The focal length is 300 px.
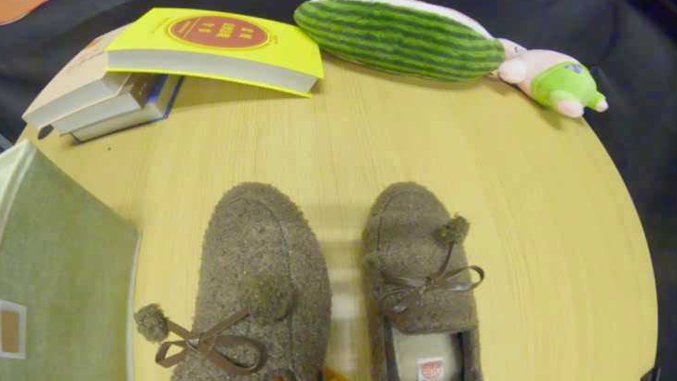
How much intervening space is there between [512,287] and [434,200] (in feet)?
0.47

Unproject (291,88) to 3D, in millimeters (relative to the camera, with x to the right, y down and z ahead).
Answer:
(-58, -158, 384)

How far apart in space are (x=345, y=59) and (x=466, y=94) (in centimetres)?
19.4

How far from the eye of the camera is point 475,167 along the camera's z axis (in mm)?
352

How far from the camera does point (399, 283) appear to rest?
0.19 meters

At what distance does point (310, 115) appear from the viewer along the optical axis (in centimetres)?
38.0

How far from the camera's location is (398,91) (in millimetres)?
422

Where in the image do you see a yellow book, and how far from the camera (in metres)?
(217, 47), 0.320 metres

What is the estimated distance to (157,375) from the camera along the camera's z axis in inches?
7.72

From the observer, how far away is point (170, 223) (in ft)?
0.94

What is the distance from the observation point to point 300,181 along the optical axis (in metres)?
0.32

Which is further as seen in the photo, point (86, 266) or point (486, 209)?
point (486, 209)

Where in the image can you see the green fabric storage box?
(63, 322)

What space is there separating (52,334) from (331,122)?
1.234 ft

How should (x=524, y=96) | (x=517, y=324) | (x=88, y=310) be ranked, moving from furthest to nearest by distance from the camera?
1. (x=524, y=96)
2. (x=517, y=324)
3. (x=88, y=310)

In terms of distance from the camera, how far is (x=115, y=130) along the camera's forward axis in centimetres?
36.5

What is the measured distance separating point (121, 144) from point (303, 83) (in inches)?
10.55

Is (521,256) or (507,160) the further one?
(507,160)

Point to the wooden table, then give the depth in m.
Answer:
[538,265], 0.285 m

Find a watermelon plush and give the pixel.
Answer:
[399, 34]

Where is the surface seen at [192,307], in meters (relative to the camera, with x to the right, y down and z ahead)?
(-0.136, 0.119, 0.239)
